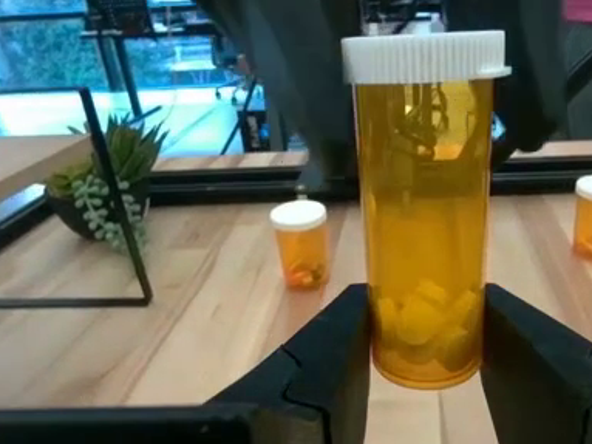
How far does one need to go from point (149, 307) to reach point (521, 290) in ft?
1.006

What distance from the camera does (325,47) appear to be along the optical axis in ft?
0.260

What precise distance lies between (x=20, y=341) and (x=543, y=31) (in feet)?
1.445

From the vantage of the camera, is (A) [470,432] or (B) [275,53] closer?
(B) [275,53]

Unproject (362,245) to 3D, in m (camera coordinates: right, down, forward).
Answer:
(0.066, 0.023, 0.484)

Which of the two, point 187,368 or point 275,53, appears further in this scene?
point 187,368

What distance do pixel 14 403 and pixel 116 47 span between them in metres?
3.766

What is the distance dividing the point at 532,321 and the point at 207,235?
48.3 cm

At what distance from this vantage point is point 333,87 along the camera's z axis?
0.260ft

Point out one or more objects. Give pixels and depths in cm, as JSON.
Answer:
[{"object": "wide orange medicine bottle", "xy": [427, 203], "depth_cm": 7.9}]

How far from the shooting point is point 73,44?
3.804 meters

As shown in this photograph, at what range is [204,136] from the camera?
3232 mm

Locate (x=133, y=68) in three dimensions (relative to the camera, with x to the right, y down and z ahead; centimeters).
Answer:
(-112.3, -108.4, 374.4)

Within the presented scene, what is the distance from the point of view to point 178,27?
3.581 m

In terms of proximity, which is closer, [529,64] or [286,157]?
[529,64]

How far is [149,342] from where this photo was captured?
39.3cm

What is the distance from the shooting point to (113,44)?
3.731 meters

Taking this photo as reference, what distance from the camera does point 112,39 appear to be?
146.39 inches
